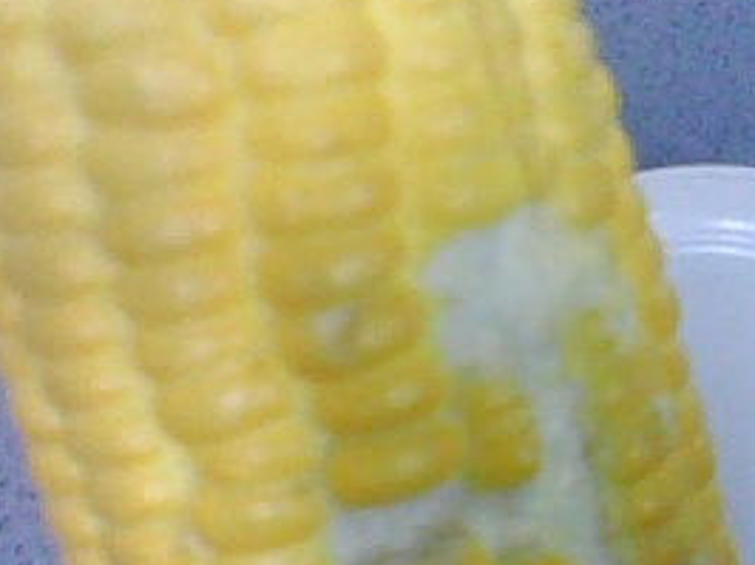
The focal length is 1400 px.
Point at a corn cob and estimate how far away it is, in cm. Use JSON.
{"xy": [327, 308], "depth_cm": 8.3}
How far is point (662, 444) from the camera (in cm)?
9.6
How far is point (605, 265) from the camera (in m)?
0.092
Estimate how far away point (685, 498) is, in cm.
9.9
